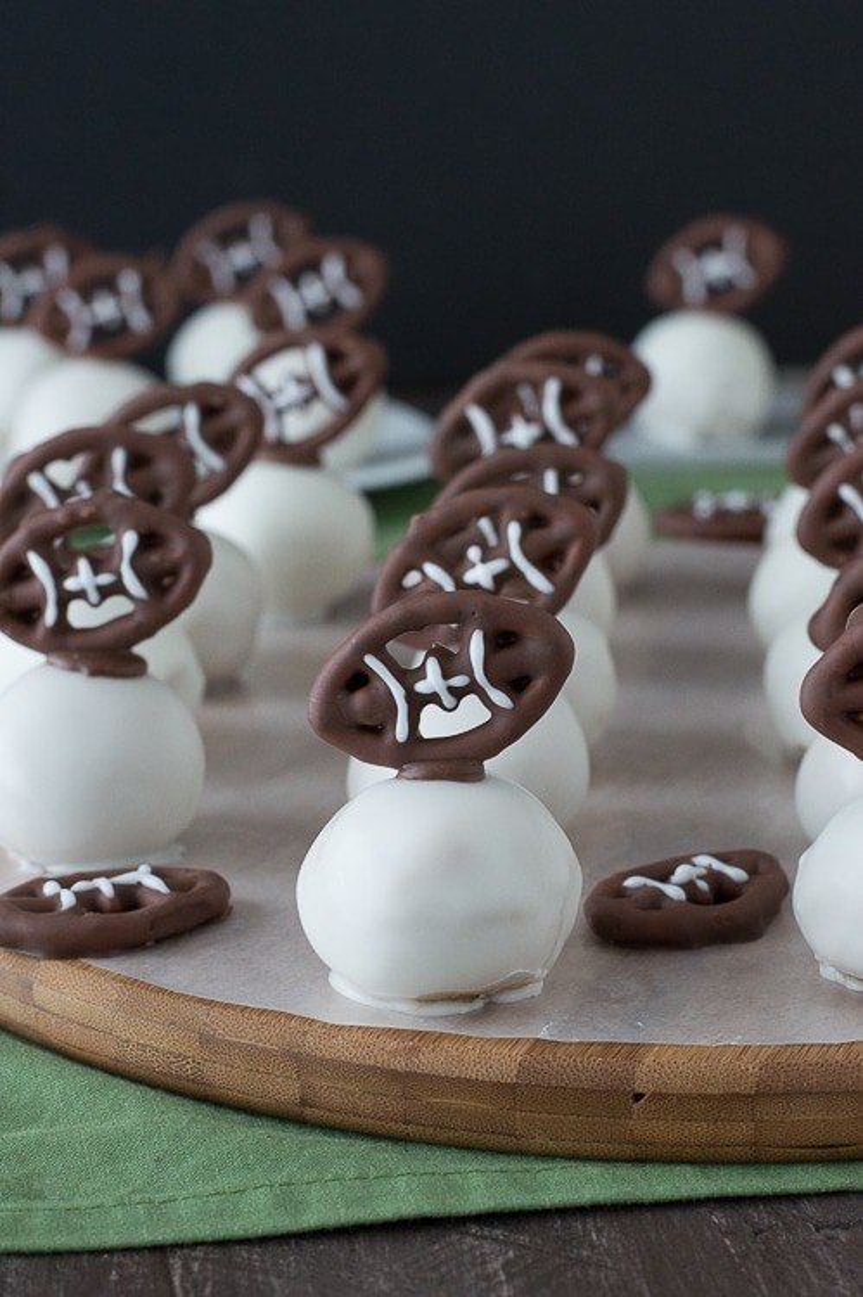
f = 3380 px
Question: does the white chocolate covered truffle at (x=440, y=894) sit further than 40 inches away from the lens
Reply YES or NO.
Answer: NO

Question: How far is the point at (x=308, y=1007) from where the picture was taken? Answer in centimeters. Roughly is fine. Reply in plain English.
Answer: The distance from the camera to the point at (x=308, y=1007) is 42 centimeters.

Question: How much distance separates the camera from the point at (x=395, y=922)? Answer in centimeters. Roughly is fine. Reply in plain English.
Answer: The point at (x=395, y=922) has a depth from the camera of 41 centimeters.

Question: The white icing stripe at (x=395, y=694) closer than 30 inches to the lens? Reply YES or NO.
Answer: YES

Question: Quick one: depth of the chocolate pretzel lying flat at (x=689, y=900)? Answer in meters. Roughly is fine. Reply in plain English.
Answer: The chocolate pretzel lying flat at (x=689, y=900) appears at a camera distance of 0.44 meters.

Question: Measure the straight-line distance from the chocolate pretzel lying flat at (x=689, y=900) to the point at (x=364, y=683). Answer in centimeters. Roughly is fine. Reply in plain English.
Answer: In the real scene, the chocolate pretzel lying flat at (x=689, y=900) and the point at (x=364, y=683) are separated by 6 centimeters, point to point.

